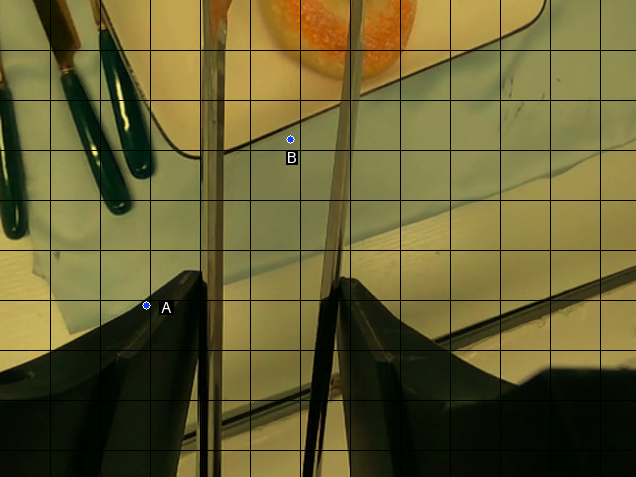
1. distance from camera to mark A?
113 mm
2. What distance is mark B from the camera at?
310 mm
